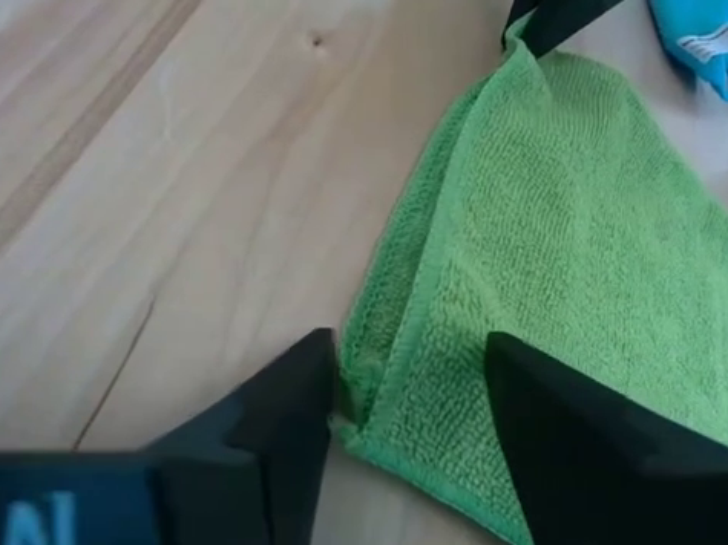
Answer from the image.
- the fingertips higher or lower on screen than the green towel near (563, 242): lower
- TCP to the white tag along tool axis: 7.1 inches
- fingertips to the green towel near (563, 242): 3.0 inches
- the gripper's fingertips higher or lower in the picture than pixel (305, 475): higher
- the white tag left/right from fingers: right: 6.8 inches
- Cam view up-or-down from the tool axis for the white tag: up
